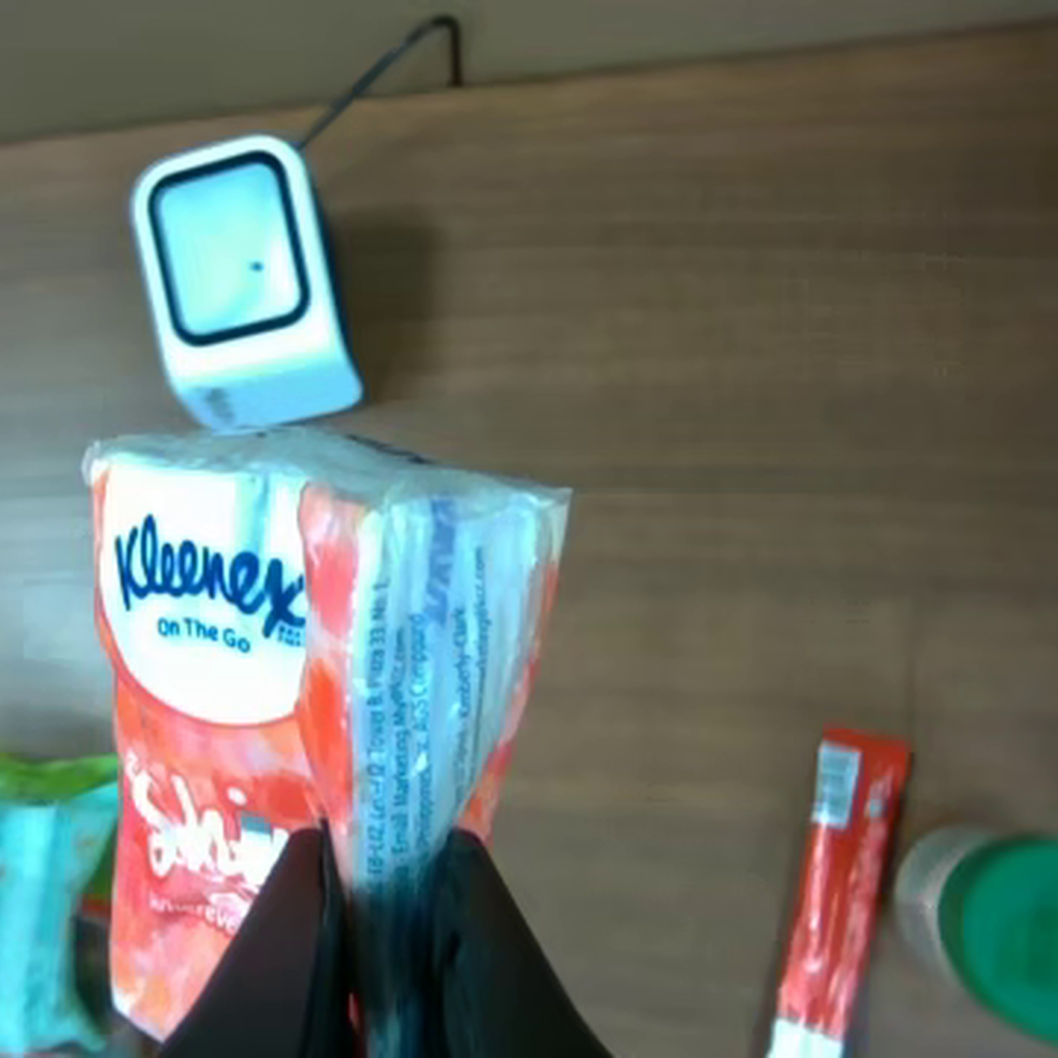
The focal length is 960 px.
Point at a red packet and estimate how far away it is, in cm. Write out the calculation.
Pixel: (859, 759)
Edges: (801, 892), (873, 904)
Apparent size = √((873 − 801)² + (904 − 892)²) = 73 px
Actual size ≈ 2.9 cm
Distance from the camera = focal length × actual size ÷ apparent size = 960 × 2.9 ÷ 73 = 38.1 cm
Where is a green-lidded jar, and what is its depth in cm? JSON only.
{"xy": [1035, 921], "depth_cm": 31.5}
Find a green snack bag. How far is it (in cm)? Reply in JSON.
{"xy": [30, 812], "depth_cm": 45.0}
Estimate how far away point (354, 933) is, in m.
0.083
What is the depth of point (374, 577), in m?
0.083
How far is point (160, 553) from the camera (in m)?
0.103
